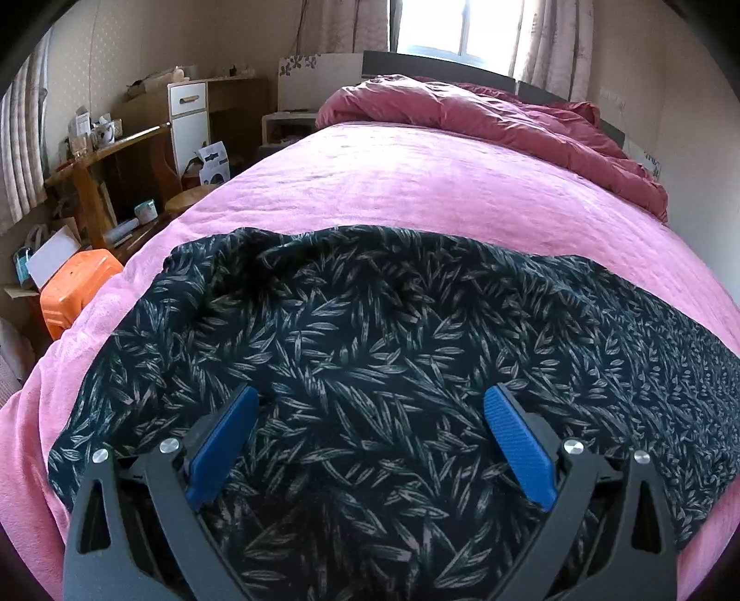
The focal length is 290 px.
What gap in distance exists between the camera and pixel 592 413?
9.7cm

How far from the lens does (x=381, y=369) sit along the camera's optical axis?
118 mm

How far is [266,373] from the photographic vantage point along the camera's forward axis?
114 millimetres

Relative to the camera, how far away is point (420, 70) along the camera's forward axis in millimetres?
1163

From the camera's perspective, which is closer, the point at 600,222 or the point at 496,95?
the point at 600,222

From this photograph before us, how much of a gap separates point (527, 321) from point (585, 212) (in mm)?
345

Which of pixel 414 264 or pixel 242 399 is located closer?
pixel 242 399

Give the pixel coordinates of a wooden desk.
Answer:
(107, 156)

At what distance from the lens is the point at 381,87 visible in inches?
29.75

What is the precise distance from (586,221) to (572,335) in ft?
0.879

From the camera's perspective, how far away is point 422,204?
225 mm

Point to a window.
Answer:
(457, 27)

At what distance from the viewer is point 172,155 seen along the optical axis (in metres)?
0.895

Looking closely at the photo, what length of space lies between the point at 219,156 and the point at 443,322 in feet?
4.814

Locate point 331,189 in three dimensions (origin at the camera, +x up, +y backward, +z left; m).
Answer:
(0.109, -0.240, 0.035)

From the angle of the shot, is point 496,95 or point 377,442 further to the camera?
point 496,95

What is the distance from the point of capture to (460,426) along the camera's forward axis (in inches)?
3.97

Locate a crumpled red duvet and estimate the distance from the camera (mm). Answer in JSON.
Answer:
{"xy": [486, 115], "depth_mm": 730}

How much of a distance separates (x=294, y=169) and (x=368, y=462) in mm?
310

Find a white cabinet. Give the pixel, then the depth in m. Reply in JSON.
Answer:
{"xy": [191, 119], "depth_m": 0.921}

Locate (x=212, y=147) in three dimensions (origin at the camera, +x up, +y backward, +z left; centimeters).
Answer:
(78.4, -105.2, 76.1)

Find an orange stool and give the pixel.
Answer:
(74,287)

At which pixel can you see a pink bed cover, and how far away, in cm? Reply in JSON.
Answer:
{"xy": [416, 184], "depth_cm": 26.5}
